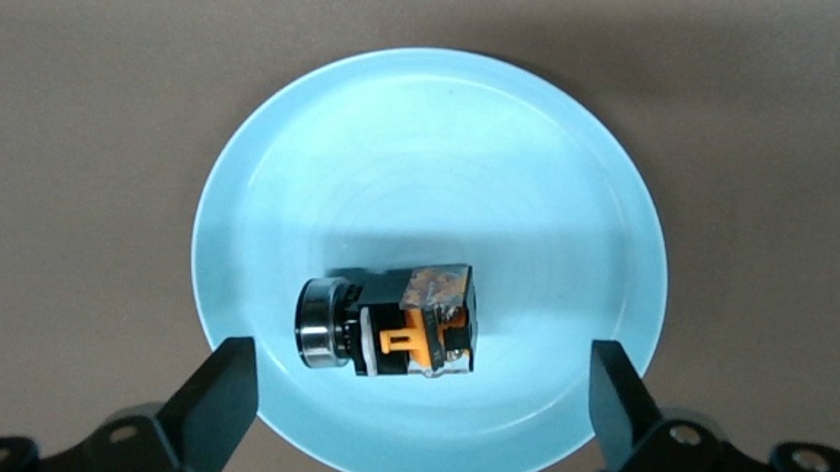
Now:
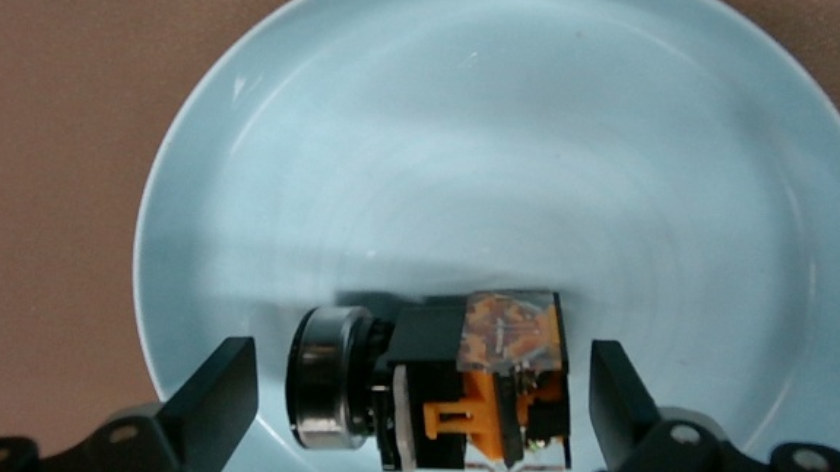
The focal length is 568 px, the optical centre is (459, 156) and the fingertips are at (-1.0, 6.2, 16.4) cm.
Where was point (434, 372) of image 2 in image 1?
[386, 310]
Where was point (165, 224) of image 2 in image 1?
[210, 233]
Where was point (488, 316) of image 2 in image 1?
[424, 280]
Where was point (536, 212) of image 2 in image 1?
[448, 209]
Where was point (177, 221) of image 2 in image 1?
[217, 232]
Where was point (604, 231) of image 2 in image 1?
[492, 216]
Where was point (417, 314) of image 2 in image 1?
[378, 280]
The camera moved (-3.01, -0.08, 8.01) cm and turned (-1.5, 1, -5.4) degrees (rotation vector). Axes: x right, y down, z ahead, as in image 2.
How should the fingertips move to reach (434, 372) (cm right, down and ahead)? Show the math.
In image 1: (386, 310)
Lens distortion: small
Without the rotation = (386, 310) rotated by (1.5, -1, 5.4) degrees = (363, 287)
Parallax in y = 287 - 372 = -85 px
Pixels from centre = 287 - 156 = 131 px
Depth = (focal length × move down - pixels from centre × move ahead) / parallax = (568 × (-0.08) - 131 × 8.01) / (-85) = (-45.44 - 1049.31) / (-85) = -1094.75 / (-85) = 12.9 cm
Right of the camera = (x - centre x) × depth / focal length = (434 - 459) × 12.9 / 568 = -0.6 cm
Down from the camera = (y - centre y) × depth / focal length = (372 - 156) × 12.9 / 568 = 4.9 cm
Offset = (right, down, depth) - fingertips = (-0.6, 4.9, 12.9) - (-1.0, 6.2, 16.4) = (0.4, -1.3, -3.5) cm
Would closing now pinch that exact spot? maybe
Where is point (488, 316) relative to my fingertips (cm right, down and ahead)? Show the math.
In image 1: (424, 280)
Lens distortion: small
Without the rotation = (424, 280) rotated by (1.5, -1, 5.4) degrees = (403, 260)
Parallax in x = 403 - 488 = -85 px
Pixels from centre = 403 - 459 = -56 px
Depth = (focal length × move right - pixels from centre × move ahead) / parallax = (568 × (-3.01) - (-56) × 8.01) / (-85) = (-1709.68 - (-448.56)) / (-85) = -1261.12 / (-85) = 14.8 cm
Right of the camera = (x - centre x) × depth / focal length = (488 - 459) × 14.8 / 568 = 0.8 cm
Down from the camera = (y - centre y) × depth / focal length = (316 - 156) × 14.8 / 568 = 4.2 cm
Offset = (right, down, depth) - fingertips = (0.8, 4.2, 14.8) - (-1.0, 6.2, 16.4) = (1.8, -2.0, -1.6) cm
Would closing now pinch that exact spot? no
